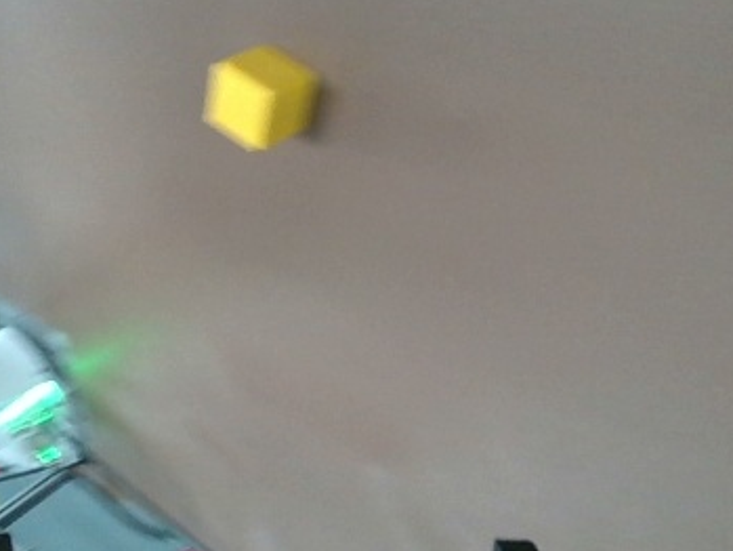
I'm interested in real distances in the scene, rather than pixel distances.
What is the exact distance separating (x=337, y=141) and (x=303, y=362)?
0.747ft

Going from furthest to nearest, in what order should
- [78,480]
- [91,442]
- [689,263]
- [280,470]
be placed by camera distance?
[78,480] > [91,442] > [280,470] > [689,263]

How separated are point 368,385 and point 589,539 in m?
0.205

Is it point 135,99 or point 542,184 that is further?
point 135,99

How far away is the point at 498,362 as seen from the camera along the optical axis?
0.586m

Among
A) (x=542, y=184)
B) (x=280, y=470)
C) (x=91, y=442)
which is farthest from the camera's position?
(x=91, y=442)

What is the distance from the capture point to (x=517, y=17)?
46.1 centimetres

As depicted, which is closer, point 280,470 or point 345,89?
point 345,89

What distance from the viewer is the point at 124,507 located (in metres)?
1.134

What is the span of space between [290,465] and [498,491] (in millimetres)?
247

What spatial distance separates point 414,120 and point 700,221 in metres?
0.186

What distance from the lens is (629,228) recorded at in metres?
0.479

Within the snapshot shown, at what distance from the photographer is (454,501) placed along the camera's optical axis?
2.248ft

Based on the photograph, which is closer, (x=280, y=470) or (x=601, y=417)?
(x=601, y=417)

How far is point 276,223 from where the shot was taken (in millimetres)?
664

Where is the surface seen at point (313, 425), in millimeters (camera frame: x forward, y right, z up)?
(757, -49, -139)

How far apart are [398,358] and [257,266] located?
15.2 centimetres

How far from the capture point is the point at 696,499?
1.759 ft

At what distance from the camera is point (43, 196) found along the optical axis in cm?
88.4

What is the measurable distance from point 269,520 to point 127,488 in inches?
11.97

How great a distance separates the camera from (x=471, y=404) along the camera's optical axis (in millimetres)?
621

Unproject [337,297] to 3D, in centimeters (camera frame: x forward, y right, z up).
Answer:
(65.9, -2.4, -1.8)

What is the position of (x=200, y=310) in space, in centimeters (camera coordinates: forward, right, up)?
(78.9, -16.3, -3.4)
